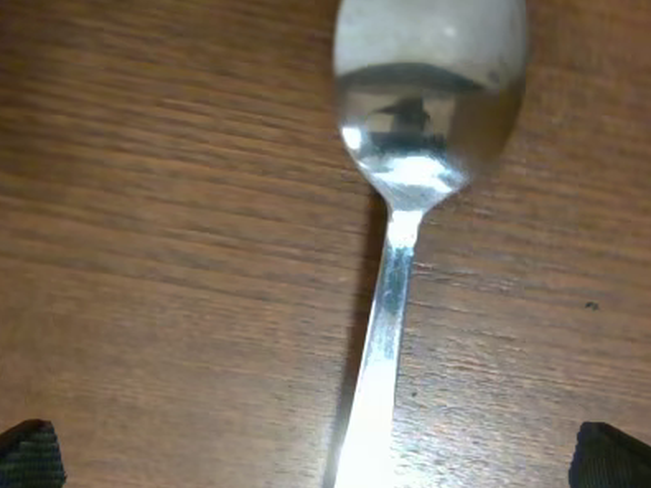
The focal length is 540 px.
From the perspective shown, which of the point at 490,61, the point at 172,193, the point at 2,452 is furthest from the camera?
the point at 172,193

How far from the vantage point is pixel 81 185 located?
0.133 m

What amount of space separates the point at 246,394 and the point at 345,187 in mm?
64

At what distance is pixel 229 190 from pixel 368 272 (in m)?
0.041

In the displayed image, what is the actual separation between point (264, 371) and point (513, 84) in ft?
0.313

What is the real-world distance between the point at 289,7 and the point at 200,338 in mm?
87

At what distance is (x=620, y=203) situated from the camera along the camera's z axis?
13.7cm

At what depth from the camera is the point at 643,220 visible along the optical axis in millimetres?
138

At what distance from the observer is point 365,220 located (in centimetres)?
13.7

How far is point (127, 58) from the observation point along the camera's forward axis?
126mm

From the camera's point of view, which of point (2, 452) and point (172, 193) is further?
point (172, 193)

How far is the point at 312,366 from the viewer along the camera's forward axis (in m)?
0.147

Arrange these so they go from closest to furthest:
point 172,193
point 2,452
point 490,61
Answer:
1. point 2,452
2. point 490,61
3. point 172,193

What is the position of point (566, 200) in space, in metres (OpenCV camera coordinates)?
(0.061, -0.011, 0.137)

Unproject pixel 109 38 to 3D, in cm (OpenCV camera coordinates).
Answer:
(-5.1, -4.9, 12.5)

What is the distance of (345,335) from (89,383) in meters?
0.073

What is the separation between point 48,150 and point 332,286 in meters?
0.079

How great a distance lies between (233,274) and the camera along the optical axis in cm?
14.0

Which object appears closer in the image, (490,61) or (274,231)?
(490,61)

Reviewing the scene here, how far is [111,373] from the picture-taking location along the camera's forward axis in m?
0.146

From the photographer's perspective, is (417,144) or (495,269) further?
(495,269)

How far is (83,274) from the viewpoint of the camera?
139mm

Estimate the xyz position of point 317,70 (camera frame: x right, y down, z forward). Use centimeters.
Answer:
(-0.2, -4.1, 12.8)
